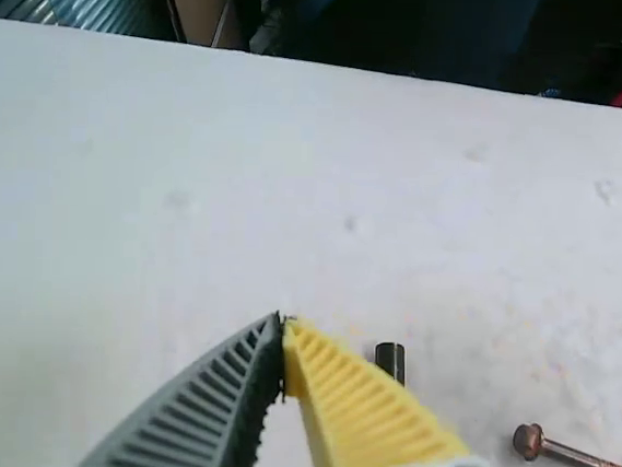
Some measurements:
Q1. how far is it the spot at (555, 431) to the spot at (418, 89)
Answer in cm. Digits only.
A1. 31.9

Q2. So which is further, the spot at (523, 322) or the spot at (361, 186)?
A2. spot at (361, 186)

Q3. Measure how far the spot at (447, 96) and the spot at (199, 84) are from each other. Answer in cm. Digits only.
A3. 23.9

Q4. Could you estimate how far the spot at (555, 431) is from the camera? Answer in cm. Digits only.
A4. 28.1

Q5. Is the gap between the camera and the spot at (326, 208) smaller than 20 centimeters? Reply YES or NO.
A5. NO

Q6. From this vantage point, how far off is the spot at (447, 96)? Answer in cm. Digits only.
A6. 46.6

